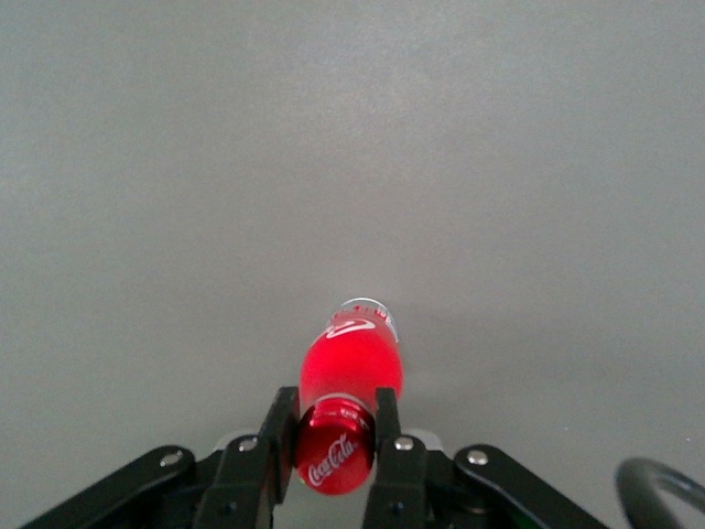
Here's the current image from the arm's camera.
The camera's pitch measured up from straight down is 4 deg.
